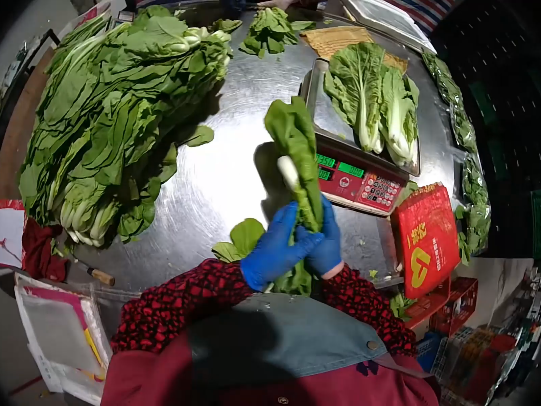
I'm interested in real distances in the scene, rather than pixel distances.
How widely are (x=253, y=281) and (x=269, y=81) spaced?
0.52 metres

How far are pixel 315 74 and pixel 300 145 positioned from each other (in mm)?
248

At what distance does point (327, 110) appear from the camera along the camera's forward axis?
1.363 ft

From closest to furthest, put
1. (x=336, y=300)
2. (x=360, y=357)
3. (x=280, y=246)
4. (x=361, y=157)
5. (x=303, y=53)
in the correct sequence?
1. (x=360, y=357)
2. (x=280, y=246)
3. (x=336, y=300)
4. (x=361, y=157)
5. (x=303, y=53)

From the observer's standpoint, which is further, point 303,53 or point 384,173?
point 303,53

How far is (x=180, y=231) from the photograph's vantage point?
17.13 inches

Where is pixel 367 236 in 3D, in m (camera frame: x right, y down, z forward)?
(0.254, 0.085, 0.500)

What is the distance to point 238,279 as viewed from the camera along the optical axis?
0.26 meters

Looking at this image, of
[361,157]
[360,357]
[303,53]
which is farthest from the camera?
[303,53]

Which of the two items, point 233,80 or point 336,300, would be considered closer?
point 336,300

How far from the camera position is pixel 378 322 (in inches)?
11.30

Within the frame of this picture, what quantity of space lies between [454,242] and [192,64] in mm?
933

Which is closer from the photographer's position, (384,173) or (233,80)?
(384,173)

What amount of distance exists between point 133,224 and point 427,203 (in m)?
0.84

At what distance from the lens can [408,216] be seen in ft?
1.65

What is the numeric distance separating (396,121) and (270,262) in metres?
0.38

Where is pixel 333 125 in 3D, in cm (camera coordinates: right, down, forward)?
(13.4, -16.7, 41.2)

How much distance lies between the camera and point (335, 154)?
1.419 feet

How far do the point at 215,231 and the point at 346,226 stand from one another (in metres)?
0.32

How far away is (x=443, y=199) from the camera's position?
55.7 centimetres

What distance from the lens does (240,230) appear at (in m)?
0.43

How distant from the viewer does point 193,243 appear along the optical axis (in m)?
0.43

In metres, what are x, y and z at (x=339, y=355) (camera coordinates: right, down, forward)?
(0.082, 0.176, 0.185)
